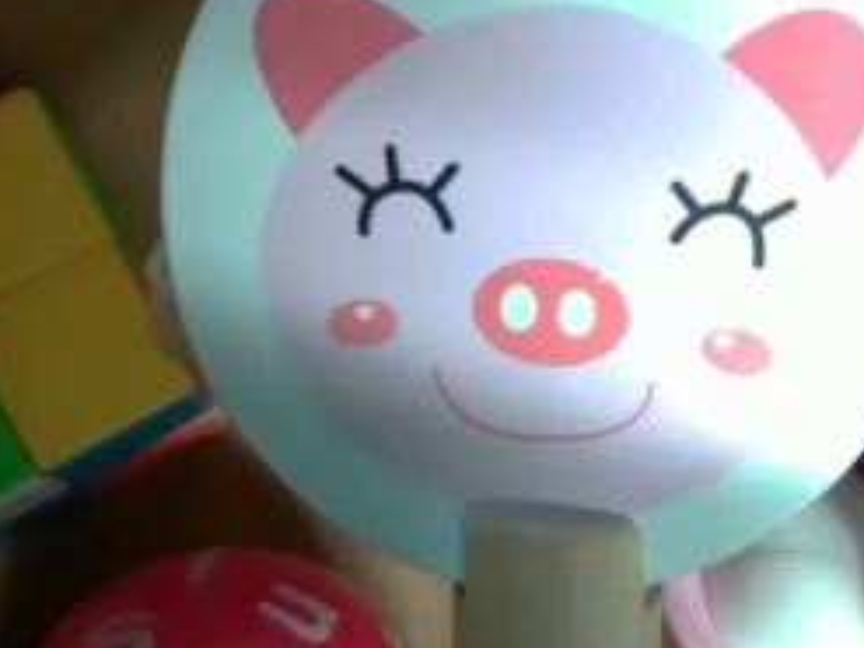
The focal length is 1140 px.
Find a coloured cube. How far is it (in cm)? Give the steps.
Position in the image: (75, 366)
Edges: (33, 281), (118, 434)
Span in pixels = sqrt((118 - 33)^2 + (434 - 281)^2) = 175 px
Real span: about 2.2 cm
Distance from the camera = focal length * real span / span in pixels = 1140 * 2.2 / 175 = 14.3 cm
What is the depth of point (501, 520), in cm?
7.5
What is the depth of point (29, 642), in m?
0.196
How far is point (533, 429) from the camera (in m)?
0.074
